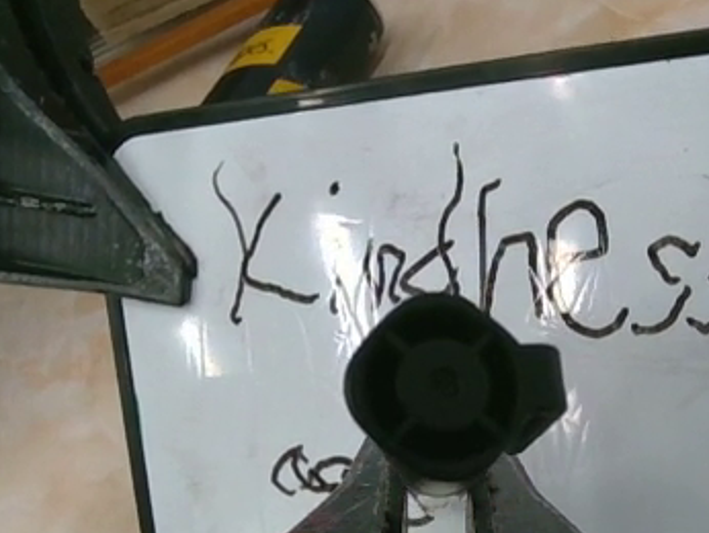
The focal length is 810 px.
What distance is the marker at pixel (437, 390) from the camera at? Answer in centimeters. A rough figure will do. The camera is 8 centimeters from the marker at pixel (437, 390).
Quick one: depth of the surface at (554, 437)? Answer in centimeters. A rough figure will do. Approximately 19 centimeters.
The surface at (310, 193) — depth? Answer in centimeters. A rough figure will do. It's roughly 22 centimeters from the lens.
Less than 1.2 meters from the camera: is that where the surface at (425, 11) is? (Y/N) Y
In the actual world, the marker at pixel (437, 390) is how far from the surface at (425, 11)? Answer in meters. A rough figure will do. I'd say 0.42 meters.
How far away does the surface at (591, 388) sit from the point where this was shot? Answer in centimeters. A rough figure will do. Looks like 19 centimeters.
